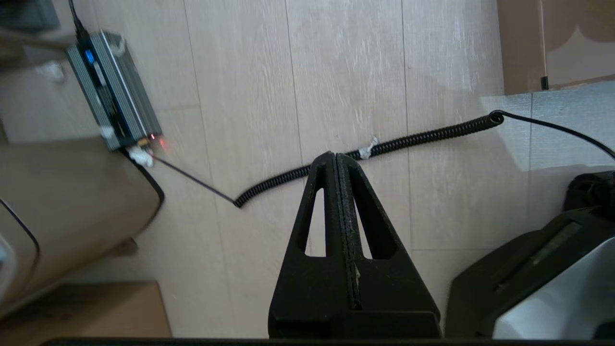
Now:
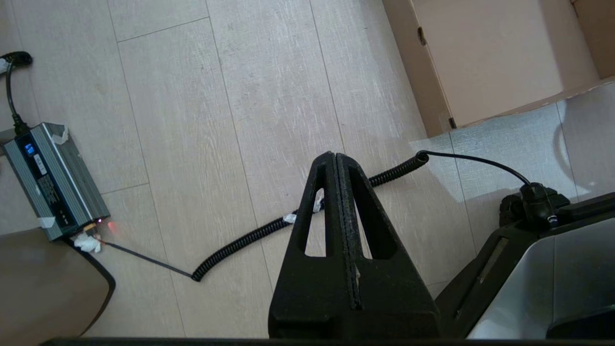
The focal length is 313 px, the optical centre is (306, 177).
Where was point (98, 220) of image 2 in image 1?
[151, 136]
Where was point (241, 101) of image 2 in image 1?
[302, 28]
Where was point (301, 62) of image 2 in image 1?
out of view
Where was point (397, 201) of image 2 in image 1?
[453, 160]
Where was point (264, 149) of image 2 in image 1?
[319, 85]
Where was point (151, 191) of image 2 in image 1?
[201, 114]
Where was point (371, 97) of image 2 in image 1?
[449, 39]
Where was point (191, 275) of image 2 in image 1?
[233, 201]
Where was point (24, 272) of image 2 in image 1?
[88, 175]
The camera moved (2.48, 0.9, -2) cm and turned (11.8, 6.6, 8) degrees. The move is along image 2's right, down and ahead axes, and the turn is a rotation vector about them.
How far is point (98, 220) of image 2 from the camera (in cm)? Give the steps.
Same point in image 1: (151, 136)
Lens distortion: small
Corrected for the turn = (151, 136) rotated by (-11.8, -6.6, -8) degrees = (103, 226)
Shift in y = 226 - 220 = 6 px, too small to triangulate
Depth ≈ 63.8 cm
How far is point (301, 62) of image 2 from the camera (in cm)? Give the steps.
Same point in image 1: out of view, so can't triangulate
Depth ≈ 63.0 cm
